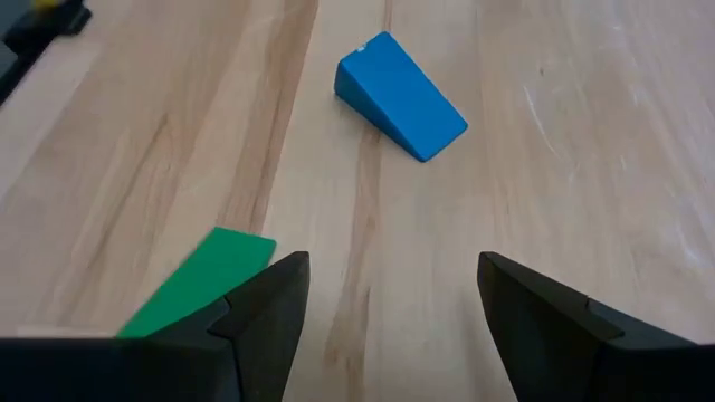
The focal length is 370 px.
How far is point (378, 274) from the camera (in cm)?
13.5
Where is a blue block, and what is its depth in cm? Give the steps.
Pixel: (383, 85)
Edge pixels: (353, 52), (439, 151)
Size in the image = √((439 - 353)² + (151 - 52)²) = 131 px
True size ≈ 5.6 cm
Distance from the camera = focal length · true size / size in the image = 370 · 5.6 / 131 = 15.8 cm
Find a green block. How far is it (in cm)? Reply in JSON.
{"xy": [231, 256], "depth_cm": 14.2}
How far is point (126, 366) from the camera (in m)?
0.04
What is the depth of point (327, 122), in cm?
17.5
